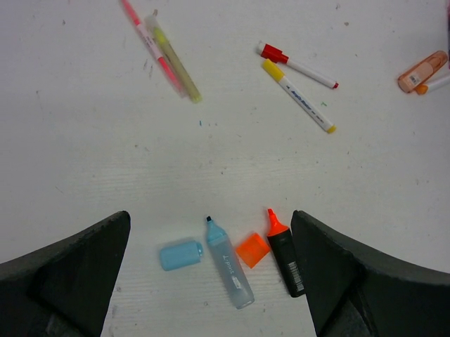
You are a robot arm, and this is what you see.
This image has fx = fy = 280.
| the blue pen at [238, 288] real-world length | 105mm |
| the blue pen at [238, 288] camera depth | 294mm |
